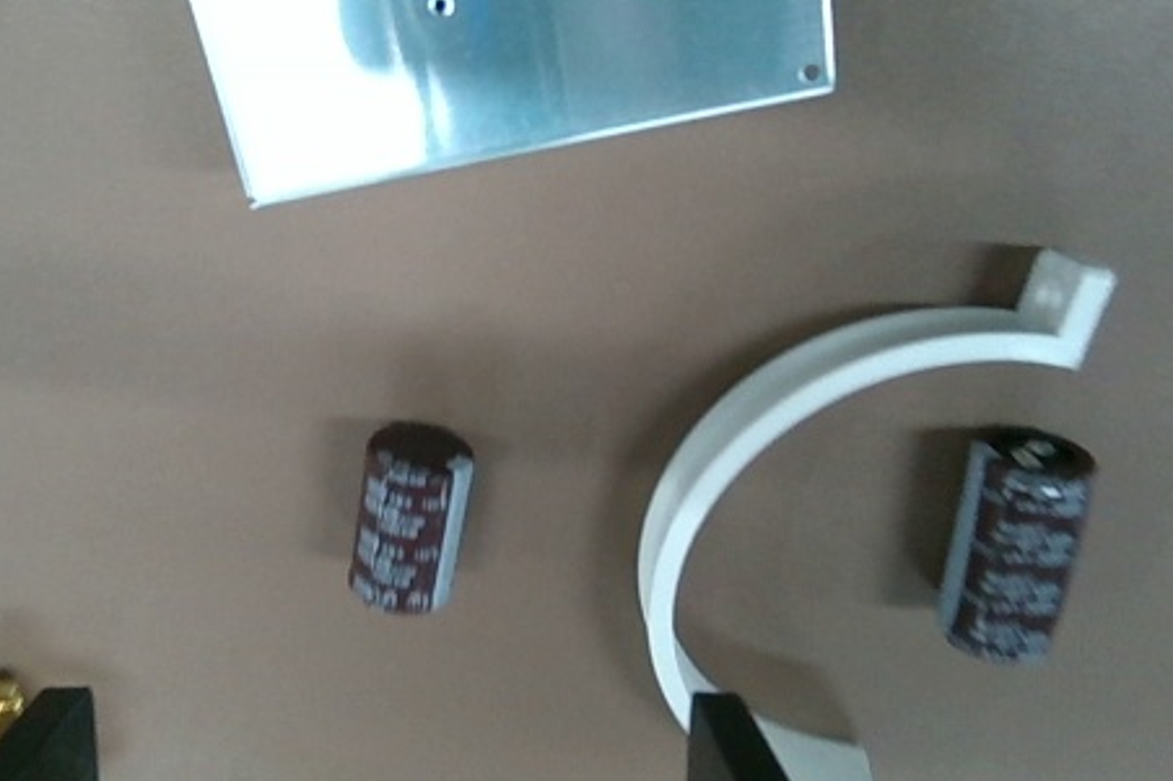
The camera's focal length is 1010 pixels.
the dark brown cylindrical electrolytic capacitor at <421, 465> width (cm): 2.7
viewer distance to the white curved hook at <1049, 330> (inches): 9.8
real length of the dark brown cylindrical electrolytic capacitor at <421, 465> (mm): 52
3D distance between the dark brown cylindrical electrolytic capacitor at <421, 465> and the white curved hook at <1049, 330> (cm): 16.2
